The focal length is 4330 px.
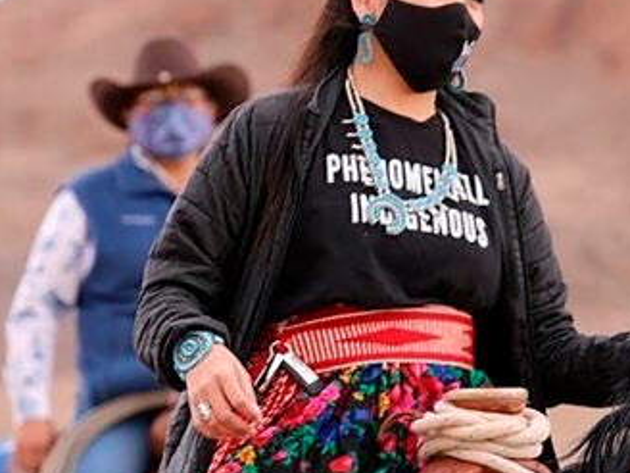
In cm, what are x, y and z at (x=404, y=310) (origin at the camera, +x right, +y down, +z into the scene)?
(15, 13, 738)

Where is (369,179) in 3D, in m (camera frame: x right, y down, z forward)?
(0.09, -0.10, 7.43)

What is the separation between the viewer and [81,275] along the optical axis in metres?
14.2

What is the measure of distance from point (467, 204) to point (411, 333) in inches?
11.9

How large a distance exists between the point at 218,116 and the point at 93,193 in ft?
3.84

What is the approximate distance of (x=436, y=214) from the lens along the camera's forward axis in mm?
7456

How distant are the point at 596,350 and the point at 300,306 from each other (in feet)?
1.92

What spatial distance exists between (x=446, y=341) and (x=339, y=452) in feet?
1.13

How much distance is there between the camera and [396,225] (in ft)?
24.1

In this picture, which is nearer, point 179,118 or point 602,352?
point 602,352

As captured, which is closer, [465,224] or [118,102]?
[465,224]

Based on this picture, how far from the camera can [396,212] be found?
7376mm

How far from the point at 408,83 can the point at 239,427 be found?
1017 millimetres

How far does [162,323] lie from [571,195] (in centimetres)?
7245

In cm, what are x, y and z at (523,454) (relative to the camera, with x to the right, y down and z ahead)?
(35, 37, 735)

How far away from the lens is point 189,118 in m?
14.7

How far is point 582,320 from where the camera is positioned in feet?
221

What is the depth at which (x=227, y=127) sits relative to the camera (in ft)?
24.8

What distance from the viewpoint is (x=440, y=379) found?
7433 millimetres

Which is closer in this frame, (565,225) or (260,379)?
(260,379)

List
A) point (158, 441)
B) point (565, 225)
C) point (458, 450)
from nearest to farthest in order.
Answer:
point (458, 450) < point (158, 441) < point (565, 225)

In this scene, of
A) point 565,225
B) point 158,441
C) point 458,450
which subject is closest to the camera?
point 458,450

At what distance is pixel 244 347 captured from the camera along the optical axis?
24.2 ft
